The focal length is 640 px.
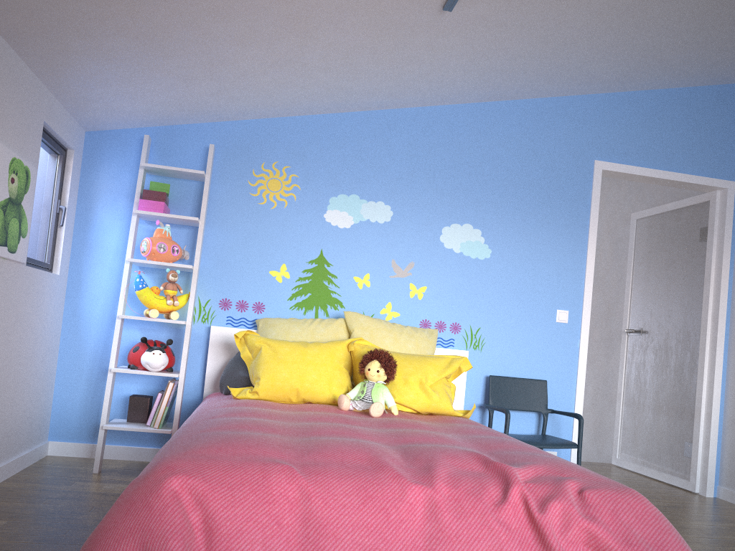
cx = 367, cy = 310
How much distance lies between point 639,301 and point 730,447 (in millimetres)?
1335

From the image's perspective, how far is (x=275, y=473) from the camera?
5.70 ft

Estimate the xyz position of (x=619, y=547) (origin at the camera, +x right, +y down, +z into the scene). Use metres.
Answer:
(0.68, 0.64, 1.72)

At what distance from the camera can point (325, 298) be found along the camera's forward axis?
12.6ft

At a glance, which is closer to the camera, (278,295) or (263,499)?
(263,499)

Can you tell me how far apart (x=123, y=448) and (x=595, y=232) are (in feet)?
10.4

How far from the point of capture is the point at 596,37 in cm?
324

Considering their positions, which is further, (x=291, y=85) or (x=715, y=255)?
(x=715, y=255)

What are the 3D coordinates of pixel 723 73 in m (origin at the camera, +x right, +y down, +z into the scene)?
(2.29, -1.53, 4.10)

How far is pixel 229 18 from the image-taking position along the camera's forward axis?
2.56 meters

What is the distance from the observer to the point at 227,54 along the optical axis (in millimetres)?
2878

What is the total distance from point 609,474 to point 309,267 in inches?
108

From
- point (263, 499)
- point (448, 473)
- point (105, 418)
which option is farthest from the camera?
point (105, 418)

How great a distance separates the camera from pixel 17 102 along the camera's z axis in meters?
2.68

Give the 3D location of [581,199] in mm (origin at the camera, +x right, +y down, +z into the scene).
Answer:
(1389, -725, 4135)

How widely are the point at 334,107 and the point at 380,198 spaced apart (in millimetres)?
602

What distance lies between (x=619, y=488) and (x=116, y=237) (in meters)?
2.95

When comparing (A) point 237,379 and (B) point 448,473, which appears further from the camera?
(A) point 237,379

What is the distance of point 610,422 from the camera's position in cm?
558

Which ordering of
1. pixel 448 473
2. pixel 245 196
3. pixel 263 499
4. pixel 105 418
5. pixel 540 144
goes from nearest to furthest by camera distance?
pixel 263 499
pixel 448 473
pixel 105 418
pixel 245 196
pixel 540 144

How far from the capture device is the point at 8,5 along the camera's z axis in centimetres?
226

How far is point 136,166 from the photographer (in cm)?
368

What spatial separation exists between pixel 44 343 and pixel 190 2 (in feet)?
6.32
